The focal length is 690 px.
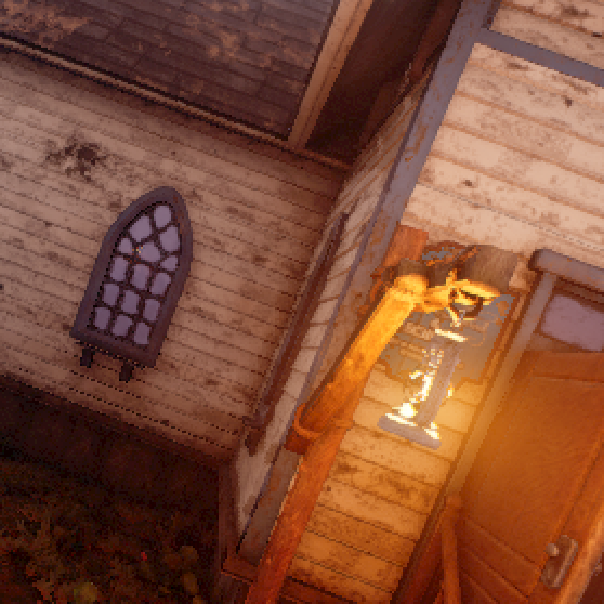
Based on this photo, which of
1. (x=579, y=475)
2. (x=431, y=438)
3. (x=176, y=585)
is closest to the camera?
(x=431, y=438)

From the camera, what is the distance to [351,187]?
7.74 meters

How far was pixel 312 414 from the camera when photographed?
380 cm

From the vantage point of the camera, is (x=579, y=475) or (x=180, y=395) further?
(x=180, y=395)

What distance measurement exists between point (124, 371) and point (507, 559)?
228 inches

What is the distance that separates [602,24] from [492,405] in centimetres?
265

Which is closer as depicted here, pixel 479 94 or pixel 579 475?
pixel 579 475

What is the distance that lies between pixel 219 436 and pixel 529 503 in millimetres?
5276

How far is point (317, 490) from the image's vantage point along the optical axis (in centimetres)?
397

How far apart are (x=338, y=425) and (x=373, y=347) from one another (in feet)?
2.62

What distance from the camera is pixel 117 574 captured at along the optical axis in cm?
588

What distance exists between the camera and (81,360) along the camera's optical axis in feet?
28.7

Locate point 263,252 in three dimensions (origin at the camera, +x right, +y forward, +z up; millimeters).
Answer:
(-569, 9180, 582)

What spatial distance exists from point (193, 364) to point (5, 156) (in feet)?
12.0

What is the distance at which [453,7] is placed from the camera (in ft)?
20.2

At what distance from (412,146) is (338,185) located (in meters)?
4.08

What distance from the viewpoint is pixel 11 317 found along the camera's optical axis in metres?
8.71

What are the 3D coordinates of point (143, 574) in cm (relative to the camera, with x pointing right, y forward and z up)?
(-143, 590, -250)

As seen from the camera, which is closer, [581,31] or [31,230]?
[581,31]

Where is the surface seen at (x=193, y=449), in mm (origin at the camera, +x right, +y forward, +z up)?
(-1439, 8879, -1953)

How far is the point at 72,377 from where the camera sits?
877 centimetres

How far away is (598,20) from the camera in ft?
18.3

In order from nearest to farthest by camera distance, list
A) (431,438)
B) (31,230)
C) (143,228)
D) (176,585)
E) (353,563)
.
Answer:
1. (431,438)
2. (353,563)
3. (176,585)
4. (31,230)
5. (143,228)
